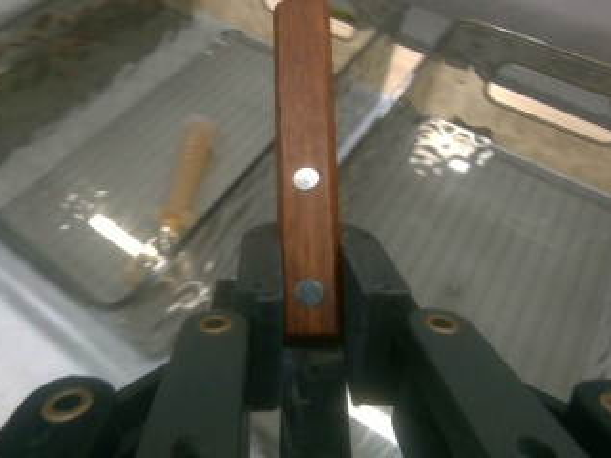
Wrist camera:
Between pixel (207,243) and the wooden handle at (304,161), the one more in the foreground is the wooden handle at (304,161).
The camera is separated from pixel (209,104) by 310 mm.
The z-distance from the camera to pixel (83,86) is 258 mm.
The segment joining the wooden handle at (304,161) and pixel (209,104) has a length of 242 mm.
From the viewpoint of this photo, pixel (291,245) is 88 mm away.
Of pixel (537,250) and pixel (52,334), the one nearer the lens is pixel (52,334).
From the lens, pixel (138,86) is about 301 mm away.
